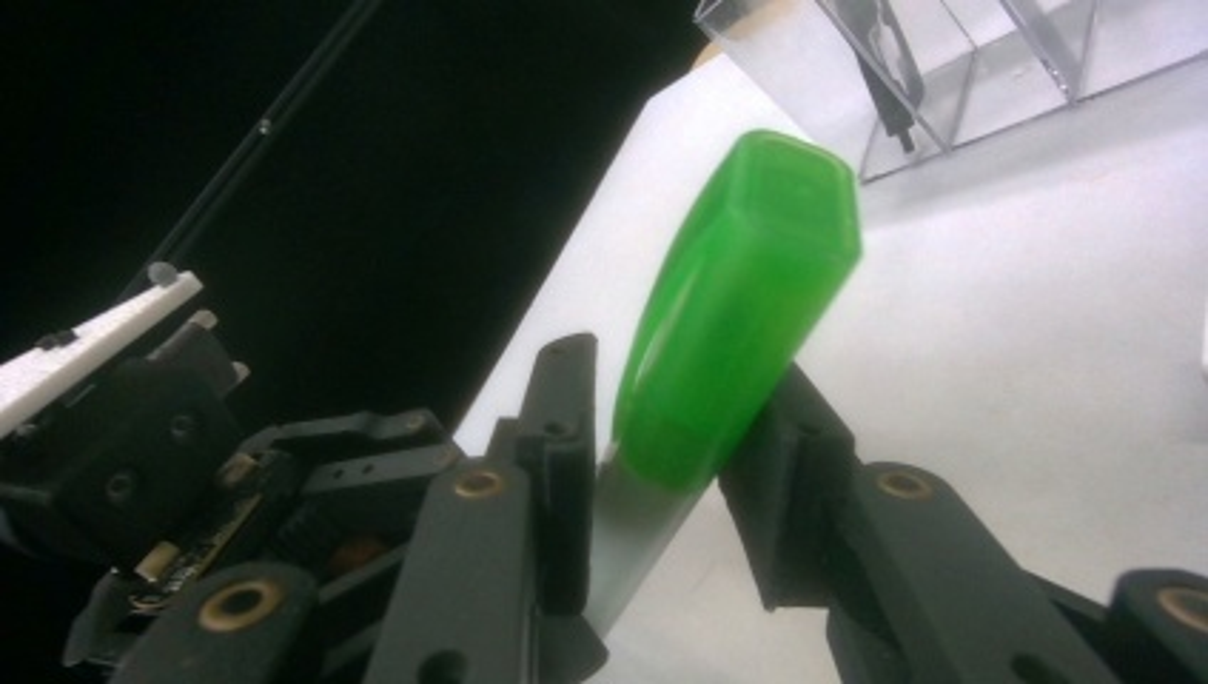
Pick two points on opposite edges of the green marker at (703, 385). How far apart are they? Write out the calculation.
True span ≈ 1.8 cm
Edges: (635, 342), (753, 417)
Apparent span = √((753 − 635)² + (417 − 342)²) = 140 px
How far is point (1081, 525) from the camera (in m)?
0.136
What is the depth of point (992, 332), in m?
0.179
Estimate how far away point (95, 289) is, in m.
1.037
